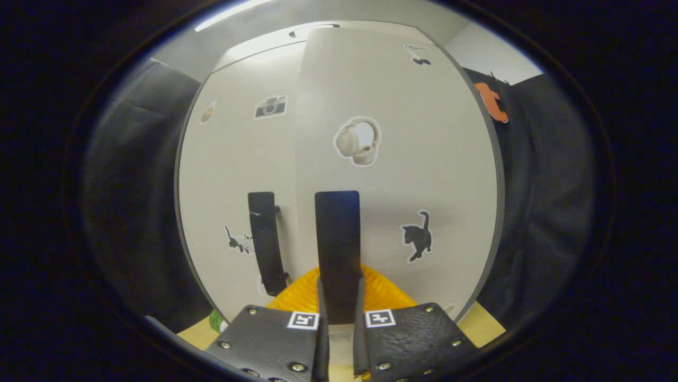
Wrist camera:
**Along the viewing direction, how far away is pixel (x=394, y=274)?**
179 millimeters

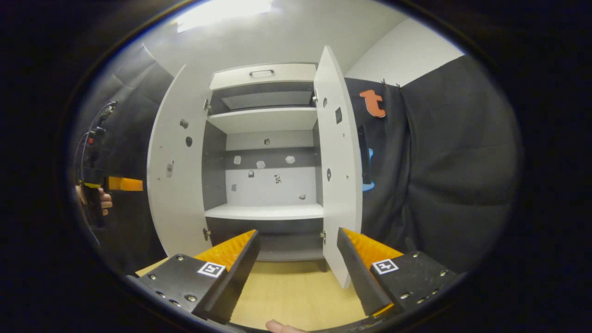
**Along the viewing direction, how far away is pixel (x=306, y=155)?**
838 millimeters

